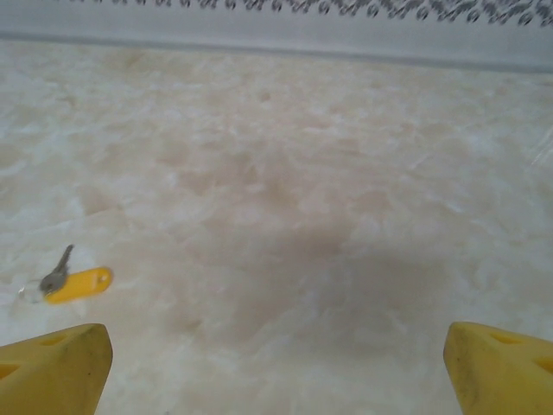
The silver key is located twenty-four centimetres from the end effector's fingertips.
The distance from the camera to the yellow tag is twenty-six centimetres.
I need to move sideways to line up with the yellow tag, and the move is fourteen centimetres left.
